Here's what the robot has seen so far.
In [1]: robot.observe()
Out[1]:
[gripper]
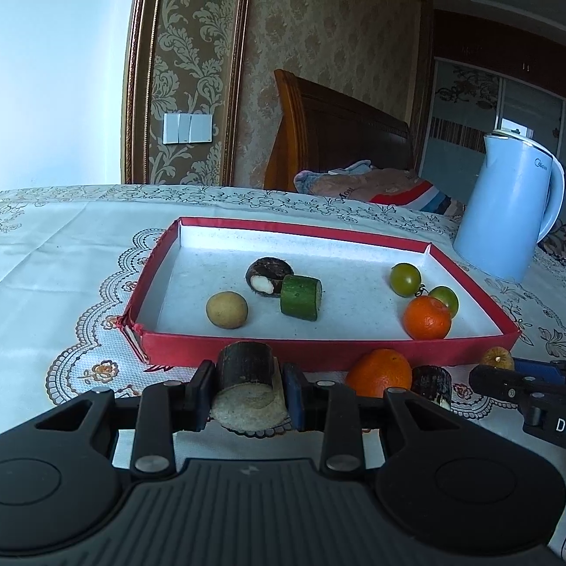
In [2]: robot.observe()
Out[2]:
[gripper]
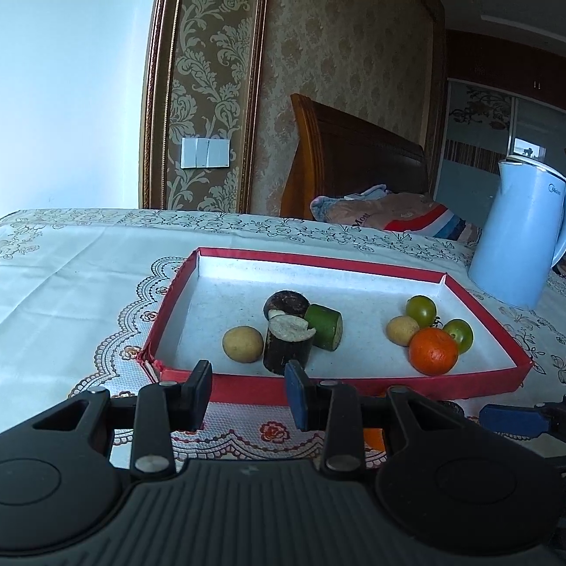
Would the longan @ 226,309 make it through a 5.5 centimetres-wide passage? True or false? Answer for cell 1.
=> True.
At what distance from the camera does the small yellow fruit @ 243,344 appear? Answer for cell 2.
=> Around 23.2 centimetres.
